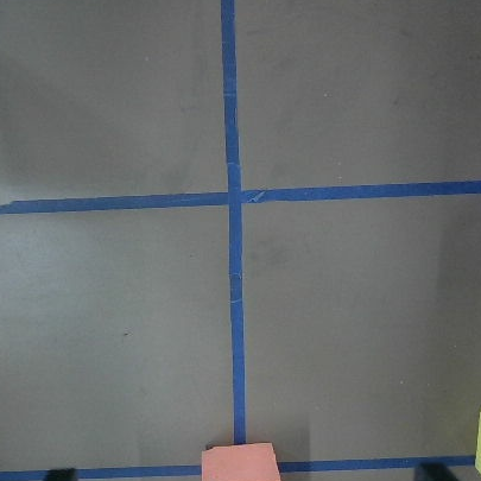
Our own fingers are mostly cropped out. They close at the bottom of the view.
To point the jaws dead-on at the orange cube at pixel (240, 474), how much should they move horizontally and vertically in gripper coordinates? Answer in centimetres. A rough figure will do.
right by 2 centimetres, down by 13 centimetres

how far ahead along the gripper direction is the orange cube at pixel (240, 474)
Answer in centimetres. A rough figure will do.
27 centimetres

